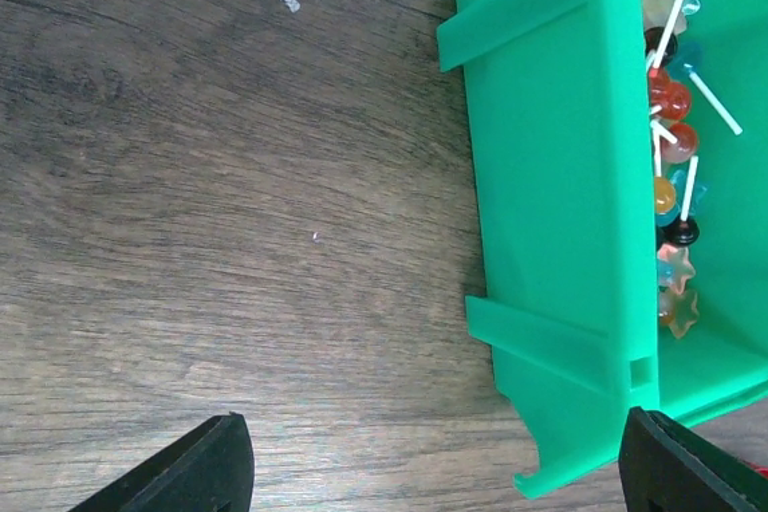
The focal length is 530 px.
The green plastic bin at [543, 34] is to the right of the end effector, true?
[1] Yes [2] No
1
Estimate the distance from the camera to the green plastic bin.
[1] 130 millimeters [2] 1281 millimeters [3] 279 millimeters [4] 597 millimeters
1
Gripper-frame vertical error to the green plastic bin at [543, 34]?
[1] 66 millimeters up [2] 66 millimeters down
1
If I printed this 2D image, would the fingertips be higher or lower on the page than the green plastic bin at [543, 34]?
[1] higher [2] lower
2
